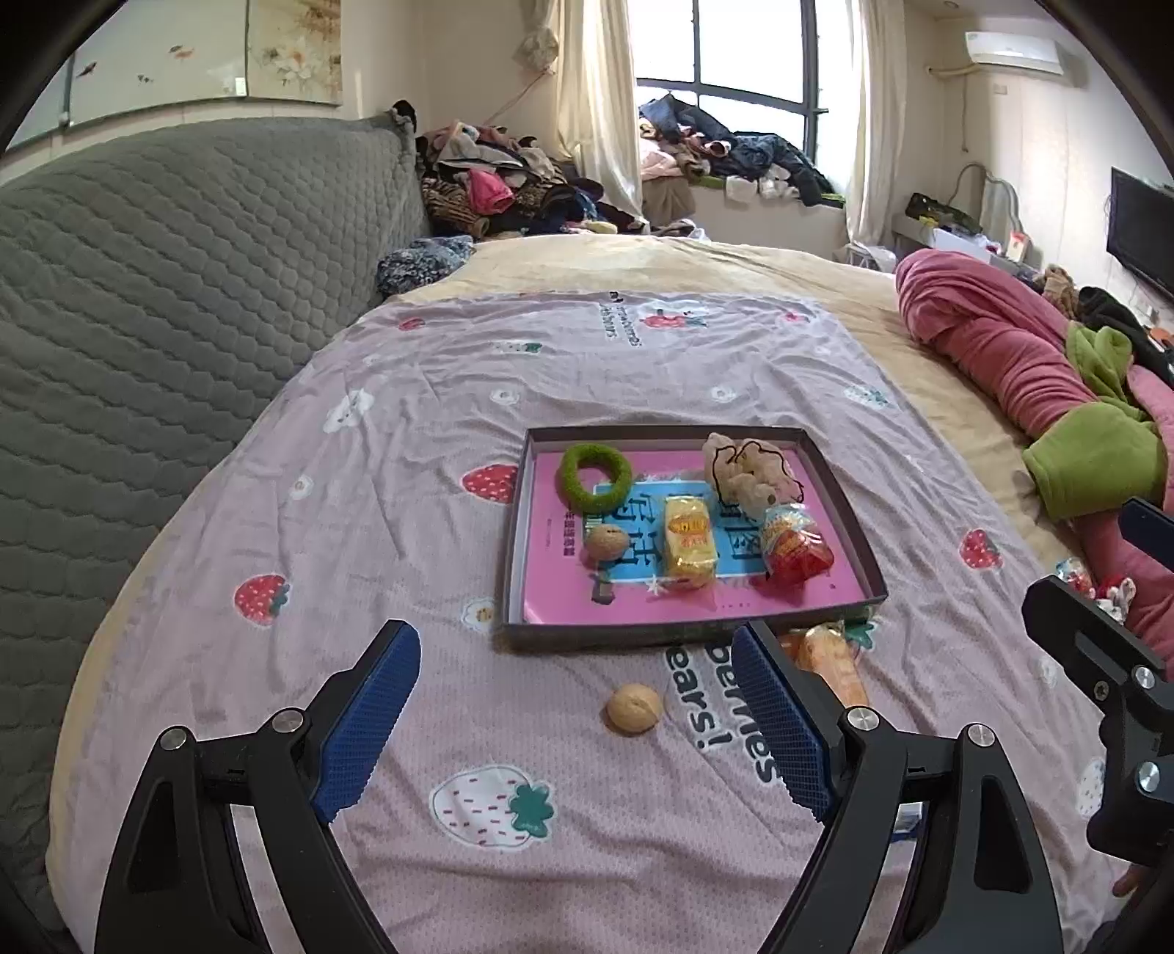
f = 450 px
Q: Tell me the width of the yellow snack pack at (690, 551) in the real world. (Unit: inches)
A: about 1.6 in
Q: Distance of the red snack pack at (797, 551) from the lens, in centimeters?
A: about 32.0 cm
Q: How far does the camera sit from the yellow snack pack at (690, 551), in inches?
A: about 13.7 in
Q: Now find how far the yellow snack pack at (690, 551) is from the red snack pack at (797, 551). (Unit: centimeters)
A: about 8.5 cm
